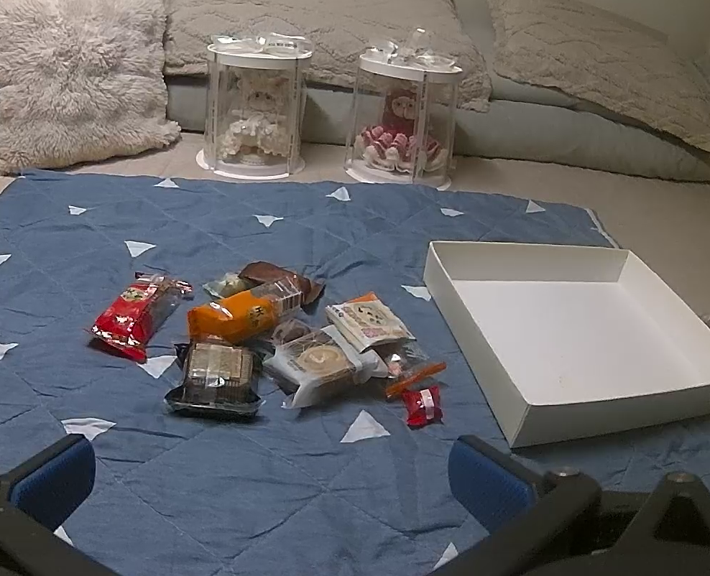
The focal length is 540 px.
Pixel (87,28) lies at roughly 73.4 centimeters from the camera.
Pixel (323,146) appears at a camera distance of 107.6 centimeters.
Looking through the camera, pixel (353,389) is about 47.4 centimeters away.
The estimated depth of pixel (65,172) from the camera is 79.6 centimeters.
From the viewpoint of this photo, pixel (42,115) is 72.4 centimeters away.
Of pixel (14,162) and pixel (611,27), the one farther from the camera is pixel (611,27).
